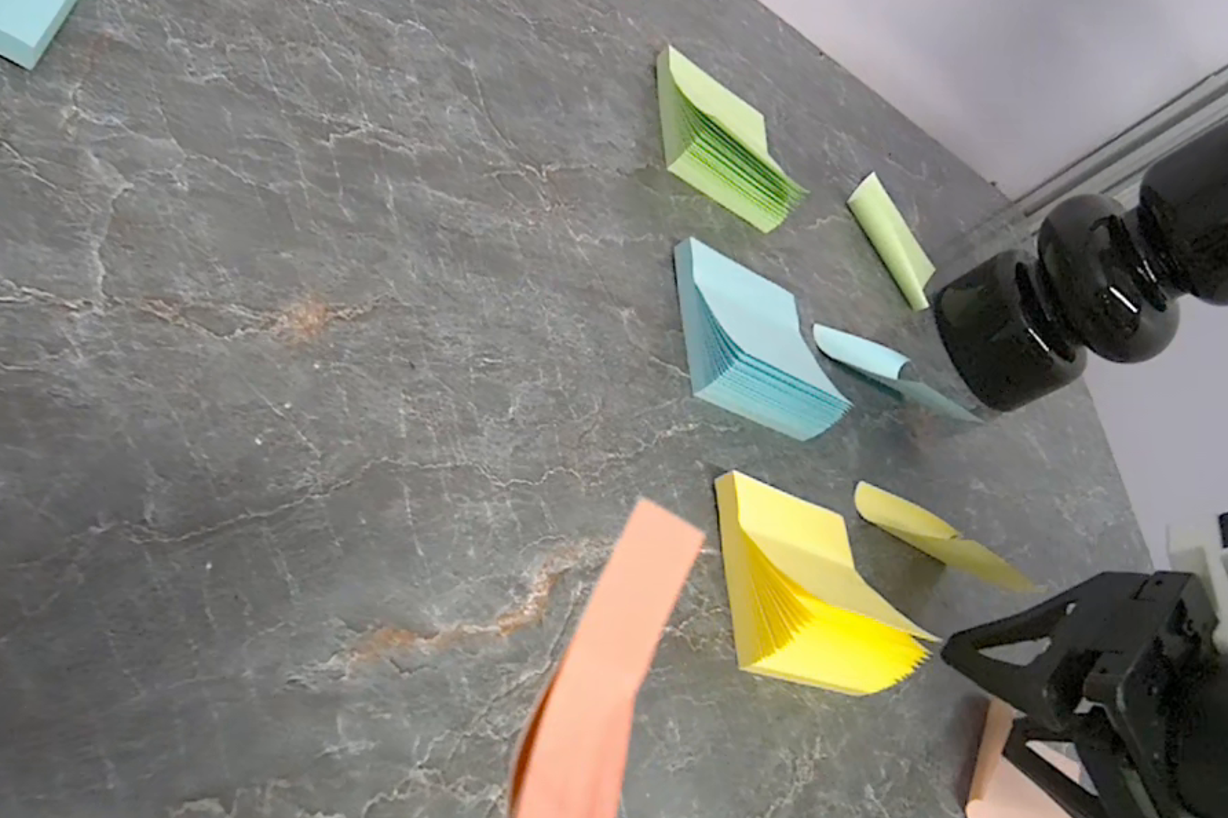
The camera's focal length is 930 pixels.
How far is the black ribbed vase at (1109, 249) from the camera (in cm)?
51.9
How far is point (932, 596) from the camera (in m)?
0.471
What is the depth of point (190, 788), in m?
0.219
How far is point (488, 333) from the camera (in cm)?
34.2
